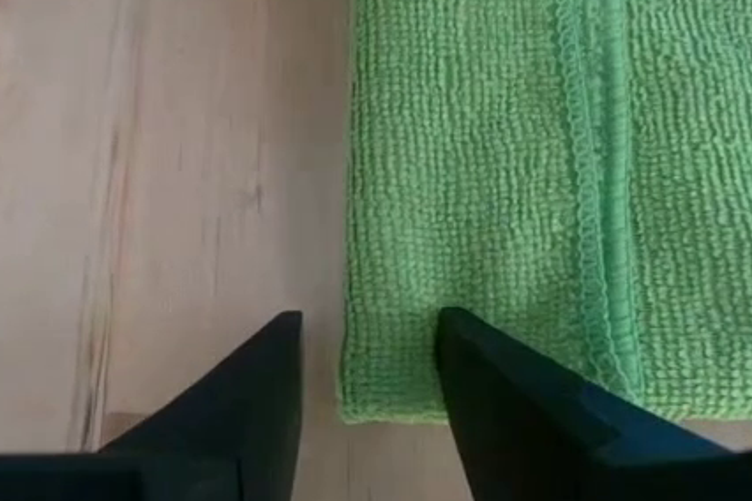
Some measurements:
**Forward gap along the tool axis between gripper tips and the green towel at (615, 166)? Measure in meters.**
0.009 m

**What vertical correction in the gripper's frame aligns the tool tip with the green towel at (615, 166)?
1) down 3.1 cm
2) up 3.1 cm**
2

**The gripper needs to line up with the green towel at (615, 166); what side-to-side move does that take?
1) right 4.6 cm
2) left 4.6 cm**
1

